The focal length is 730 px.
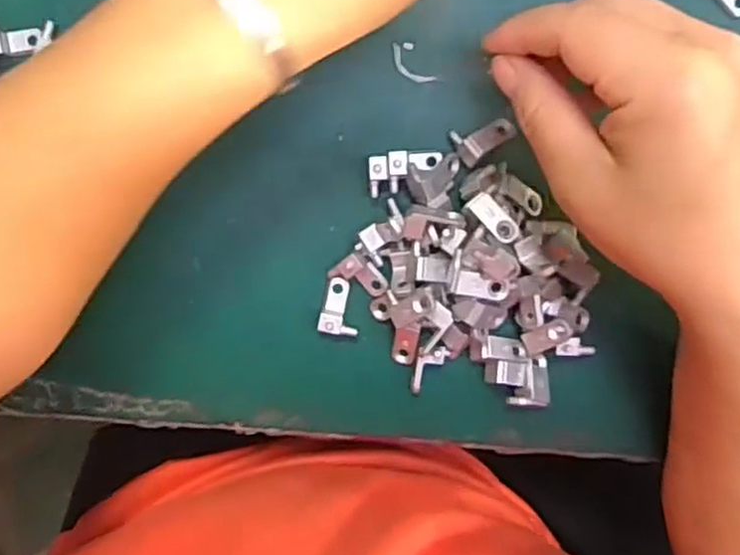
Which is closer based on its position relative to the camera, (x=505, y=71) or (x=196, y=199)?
(x=505, y=71)

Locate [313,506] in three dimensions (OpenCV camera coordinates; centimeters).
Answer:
(-2.4, 9.6, 30.6)

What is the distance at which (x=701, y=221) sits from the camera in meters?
0.223

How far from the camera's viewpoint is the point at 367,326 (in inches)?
12.51

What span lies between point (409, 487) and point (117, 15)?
249 millimetres

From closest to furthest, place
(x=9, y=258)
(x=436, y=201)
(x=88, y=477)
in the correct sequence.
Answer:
(x=9, y=258)
(x=436, y=201)
(x=88, y=477)

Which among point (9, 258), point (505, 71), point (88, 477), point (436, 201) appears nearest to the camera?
point (9, 258)

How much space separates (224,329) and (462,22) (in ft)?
0.539

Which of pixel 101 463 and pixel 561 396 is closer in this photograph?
pixel 561 396

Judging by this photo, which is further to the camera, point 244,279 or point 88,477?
point 88,477

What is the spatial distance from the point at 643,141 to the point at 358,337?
0.146 metres

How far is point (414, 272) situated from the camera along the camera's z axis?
298 millimetres

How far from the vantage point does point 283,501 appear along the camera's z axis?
1.013ft

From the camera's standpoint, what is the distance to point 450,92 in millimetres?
303

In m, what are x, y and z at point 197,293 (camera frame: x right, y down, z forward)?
(-0.076, 0.007, 0.313)

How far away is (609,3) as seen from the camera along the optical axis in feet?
0.788

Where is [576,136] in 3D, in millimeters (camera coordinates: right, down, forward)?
(68, -47, 244)

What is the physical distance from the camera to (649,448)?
328 mm

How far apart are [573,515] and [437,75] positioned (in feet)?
1.021

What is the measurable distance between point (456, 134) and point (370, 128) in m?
0.036

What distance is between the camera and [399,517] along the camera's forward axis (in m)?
0.317

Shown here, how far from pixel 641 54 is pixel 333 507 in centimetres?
20.9

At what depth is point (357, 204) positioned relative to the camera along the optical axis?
0.310 meters
